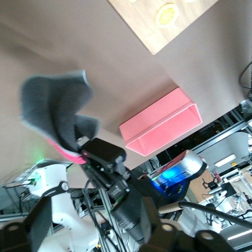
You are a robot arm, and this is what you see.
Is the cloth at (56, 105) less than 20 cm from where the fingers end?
Nope
